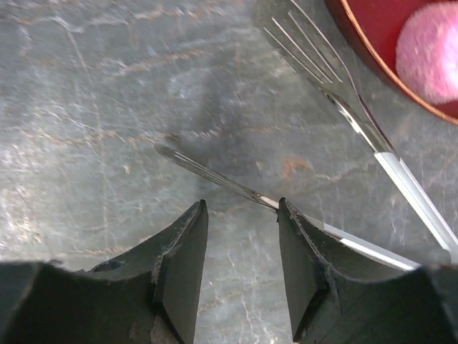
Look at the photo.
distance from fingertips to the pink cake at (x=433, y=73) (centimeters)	12.7
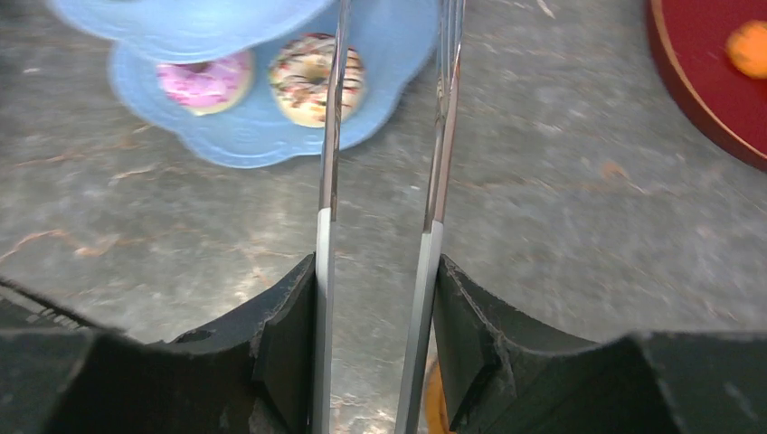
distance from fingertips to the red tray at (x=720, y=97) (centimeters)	32.2
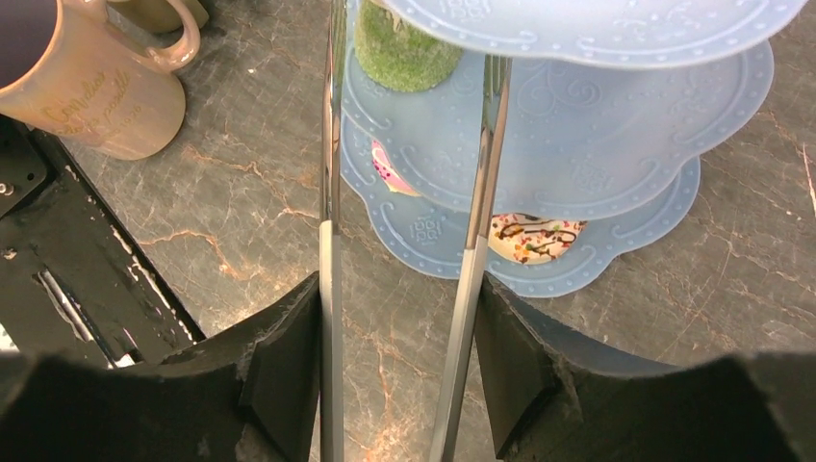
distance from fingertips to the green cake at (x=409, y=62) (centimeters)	10.9
